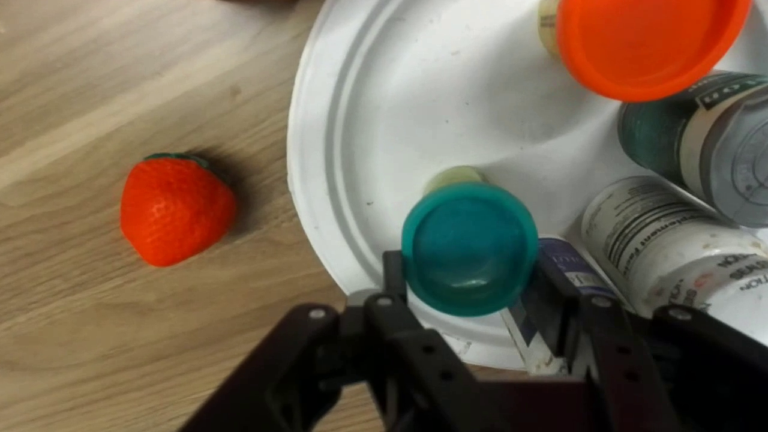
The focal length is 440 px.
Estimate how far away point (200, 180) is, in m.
0.184
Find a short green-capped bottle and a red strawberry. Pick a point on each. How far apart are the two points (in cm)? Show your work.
Short green-capped bottle: at (470, 249), depth ≈ 16.0 cm
Red strawberry: at (177, 207), depth ≈ 17.7 cm
Difference across the image ≈ 11.5 cm
Depth difference = 17.7 − 16.0 = 1.7 cm
Distance = √(difference across the image² + depth difference²) = √(11.5² + 1.7²) = 11.6 cm
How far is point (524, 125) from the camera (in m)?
0.194
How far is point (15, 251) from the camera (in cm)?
23.7
